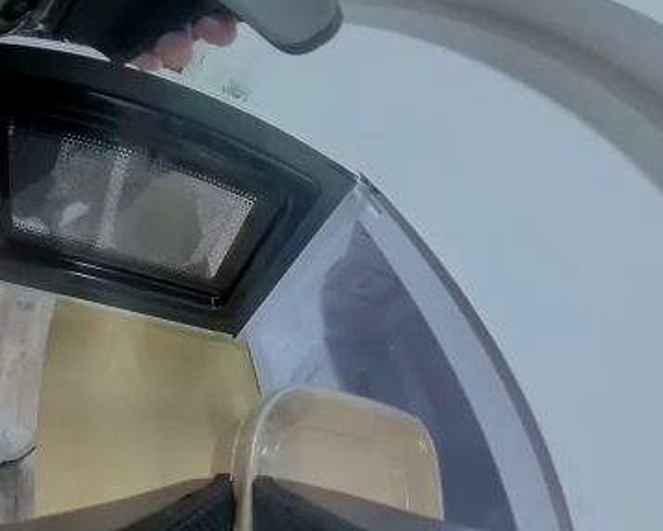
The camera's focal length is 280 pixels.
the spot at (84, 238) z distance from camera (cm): 20.4
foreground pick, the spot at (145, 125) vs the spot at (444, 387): spot at (145, 125)
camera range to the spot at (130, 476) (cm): 15.8
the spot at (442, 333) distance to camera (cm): 18.2
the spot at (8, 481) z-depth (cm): 28.6
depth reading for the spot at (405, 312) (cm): 47.3
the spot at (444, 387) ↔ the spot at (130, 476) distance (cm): 42.3
